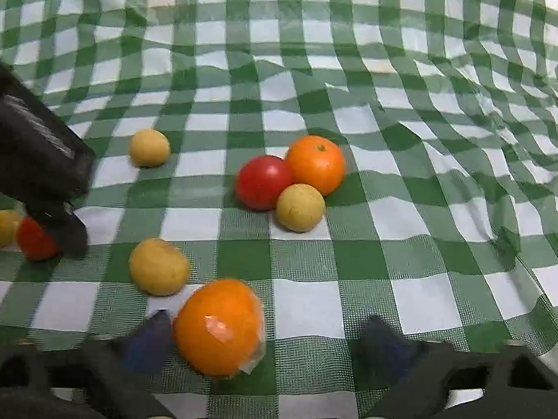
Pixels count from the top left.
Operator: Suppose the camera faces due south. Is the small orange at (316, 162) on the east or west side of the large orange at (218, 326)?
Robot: west
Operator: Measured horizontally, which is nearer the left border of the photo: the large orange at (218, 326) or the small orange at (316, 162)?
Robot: the large orange
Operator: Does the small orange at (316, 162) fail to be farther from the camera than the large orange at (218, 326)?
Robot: no
